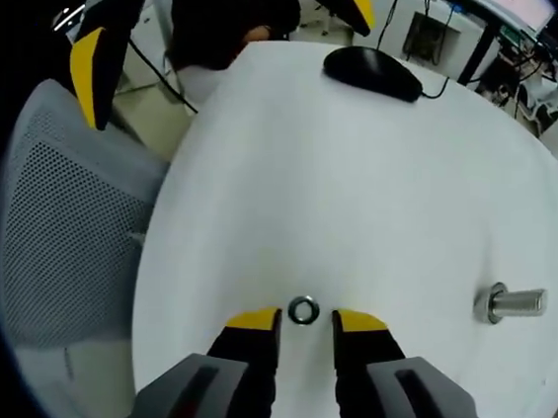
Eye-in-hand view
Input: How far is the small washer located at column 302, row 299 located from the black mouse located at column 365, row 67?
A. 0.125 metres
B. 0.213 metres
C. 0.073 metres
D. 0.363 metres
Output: B
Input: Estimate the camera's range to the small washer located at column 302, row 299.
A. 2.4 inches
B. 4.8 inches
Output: B
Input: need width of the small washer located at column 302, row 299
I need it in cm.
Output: 1.9 centimetres
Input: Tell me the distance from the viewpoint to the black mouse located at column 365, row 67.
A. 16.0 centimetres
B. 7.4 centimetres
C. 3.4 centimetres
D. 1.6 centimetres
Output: A
